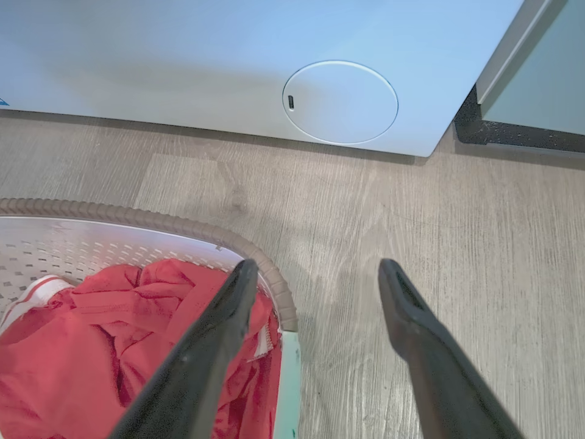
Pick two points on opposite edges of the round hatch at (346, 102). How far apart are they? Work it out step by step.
True size ≈ 10.7 cm
Edges: (283, 102), (398, 102)
Apparent size = 398 - 283 = 115 px
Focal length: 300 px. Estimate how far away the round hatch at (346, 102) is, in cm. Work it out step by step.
Distance from the camera = focal length × true size / apparent size = 300 × 10.7 / 115 = 27.9 cm
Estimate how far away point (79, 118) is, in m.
0.404
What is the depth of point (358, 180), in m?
0.370
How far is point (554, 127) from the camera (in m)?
0.287
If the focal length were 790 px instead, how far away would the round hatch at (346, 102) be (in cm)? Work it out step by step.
Distance from the camera = focal length × true size / apparent size = 790 × 10.7 / 115 = 73.5 cm
